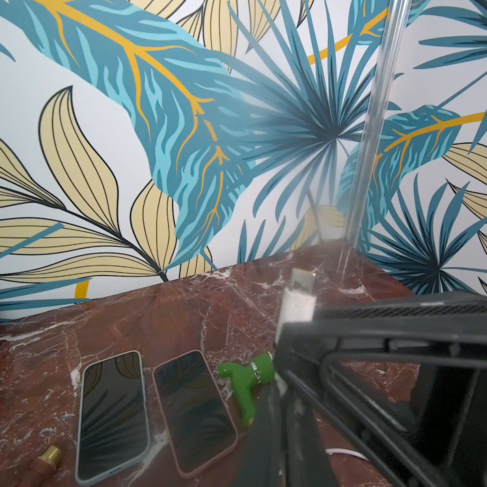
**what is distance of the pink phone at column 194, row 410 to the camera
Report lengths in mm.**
359

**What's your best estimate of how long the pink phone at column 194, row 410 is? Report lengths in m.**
0.146

